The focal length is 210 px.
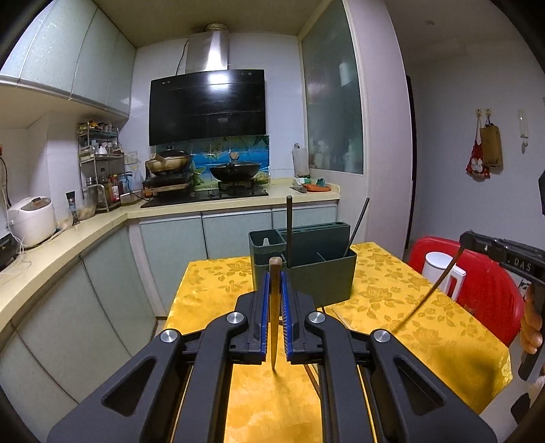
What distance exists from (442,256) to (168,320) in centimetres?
89.8

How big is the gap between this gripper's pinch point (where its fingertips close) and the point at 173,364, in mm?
88

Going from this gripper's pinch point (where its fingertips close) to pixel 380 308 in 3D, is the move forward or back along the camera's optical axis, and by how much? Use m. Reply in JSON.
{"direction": "forward", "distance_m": 0.257}

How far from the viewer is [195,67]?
3.697 feet

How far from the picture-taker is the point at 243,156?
59.33 inches

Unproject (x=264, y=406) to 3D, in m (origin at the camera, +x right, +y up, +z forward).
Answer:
(-0.011, -0.246, 0.208)

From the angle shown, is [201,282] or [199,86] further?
[199,86]

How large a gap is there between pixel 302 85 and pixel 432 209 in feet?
5.794

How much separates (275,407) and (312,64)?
175.2cm

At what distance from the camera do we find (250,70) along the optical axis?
3.919 ft

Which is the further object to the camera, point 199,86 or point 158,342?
point 199,86

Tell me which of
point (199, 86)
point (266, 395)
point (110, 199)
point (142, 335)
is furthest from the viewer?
point (199, 86)

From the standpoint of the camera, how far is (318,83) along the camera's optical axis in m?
1.175

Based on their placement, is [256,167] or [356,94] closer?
[356,94]

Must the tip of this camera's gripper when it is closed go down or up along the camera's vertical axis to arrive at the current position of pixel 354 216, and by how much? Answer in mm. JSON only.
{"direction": "up", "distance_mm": 86}

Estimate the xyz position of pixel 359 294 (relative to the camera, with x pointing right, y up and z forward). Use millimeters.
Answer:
(207, -161, 445)

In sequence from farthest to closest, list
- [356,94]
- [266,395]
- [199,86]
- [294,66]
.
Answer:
[294,66] → [199,86] → [356,94] → [266,395]

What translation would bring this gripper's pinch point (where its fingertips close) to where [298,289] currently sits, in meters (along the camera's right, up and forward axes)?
(0.052, -0.085, 0.258)

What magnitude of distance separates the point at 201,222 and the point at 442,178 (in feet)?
7.130

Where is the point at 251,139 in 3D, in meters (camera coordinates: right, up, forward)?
(-0.152, 0.651, 1.478)

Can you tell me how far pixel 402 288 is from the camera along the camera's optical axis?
1.433ft

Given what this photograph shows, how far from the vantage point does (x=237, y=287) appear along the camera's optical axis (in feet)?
1.661

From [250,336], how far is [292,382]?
0.269 meters

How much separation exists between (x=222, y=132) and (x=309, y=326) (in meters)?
1.456

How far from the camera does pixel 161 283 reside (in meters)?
1.091

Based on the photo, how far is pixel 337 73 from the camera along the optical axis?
92.0 centimetres

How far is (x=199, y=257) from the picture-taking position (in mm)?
1088
